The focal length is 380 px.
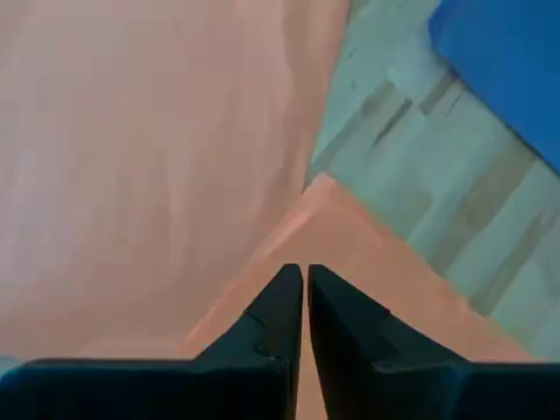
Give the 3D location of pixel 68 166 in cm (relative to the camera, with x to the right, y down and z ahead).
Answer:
(-13.0, -2.7, 22.7)

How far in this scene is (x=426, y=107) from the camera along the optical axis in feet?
0.93

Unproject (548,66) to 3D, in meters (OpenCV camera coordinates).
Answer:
(0.211, -0.113, 0.306)

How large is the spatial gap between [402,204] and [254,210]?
0.11 meters

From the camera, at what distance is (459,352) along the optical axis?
29.0 centimetres

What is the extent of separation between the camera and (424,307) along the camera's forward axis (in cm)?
28.3

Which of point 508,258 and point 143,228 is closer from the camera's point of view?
point 143,228

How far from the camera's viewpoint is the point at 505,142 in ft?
0.98

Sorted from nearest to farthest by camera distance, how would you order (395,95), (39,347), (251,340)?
(251,340), (39,347), (395,95)

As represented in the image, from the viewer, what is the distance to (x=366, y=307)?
0.250 ft

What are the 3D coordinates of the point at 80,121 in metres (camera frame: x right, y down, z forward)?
(-0.123, -0.055, 0.229)

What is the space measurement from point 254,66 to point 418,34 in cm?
12.6

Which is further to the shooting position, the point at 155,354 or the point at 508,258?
the point at 508,258

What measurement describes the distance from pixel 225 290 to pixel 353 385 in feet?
0.63

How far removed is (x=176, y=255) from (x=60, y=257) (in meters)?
0.07

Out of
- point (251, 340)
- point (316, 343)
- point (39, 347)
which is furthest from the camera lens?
point (39, 347)

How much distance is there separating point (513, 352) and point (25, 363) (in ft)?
1.14

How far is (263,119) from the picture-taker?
10.00 inches

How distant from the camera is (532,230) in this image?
30.3 centimetres

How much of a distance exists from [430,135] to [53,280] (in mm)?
273

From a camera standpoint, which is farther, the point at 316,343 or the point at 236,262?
the point at 236,262

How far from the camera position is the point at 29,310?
8.73 inches

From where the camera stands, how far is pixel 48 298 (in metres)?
0.22
